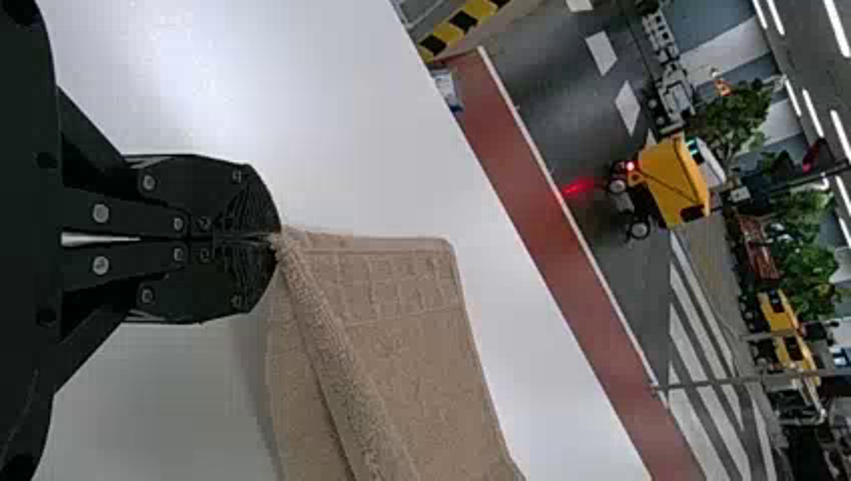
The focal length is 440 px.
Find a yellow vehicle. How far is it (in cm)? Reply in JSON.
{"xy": [661, 179], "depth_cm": 394.2}
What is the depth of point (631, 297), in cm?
379.0
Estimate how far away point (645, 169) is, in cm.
401.2
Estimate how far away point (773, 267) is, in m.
9.090
